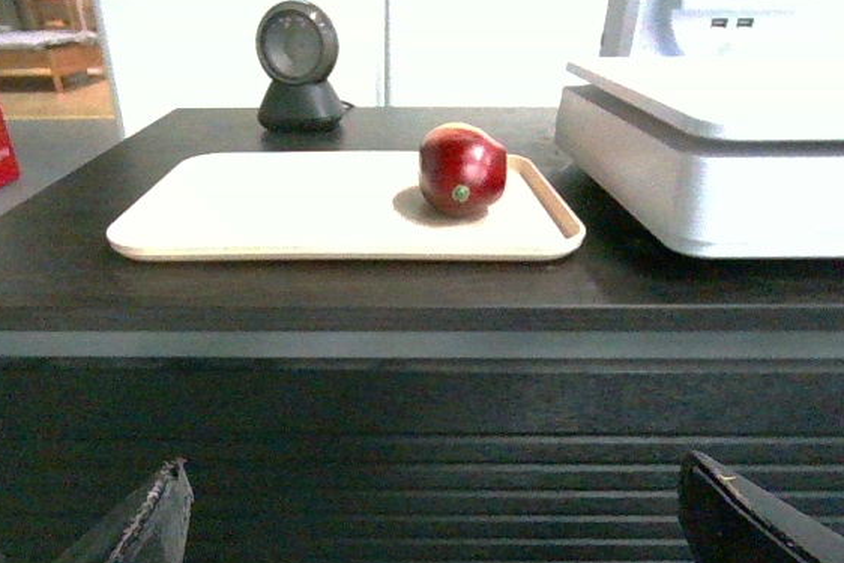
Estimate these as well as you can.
How far off is the white scale from the stand? Tell me briefly.
About 495 mm, straight-line.
How far off is the dark red mango from the checkout? Tell me briefly.
About 211 mm, straight-line.
How wide does the hand have to open to take the dark red mango? Tell me briefly.
Somewhere near 60 mm.
Tell me how far into the scene the checkout sits, measured from the camera. Tell me briefly.
364 mm or so.
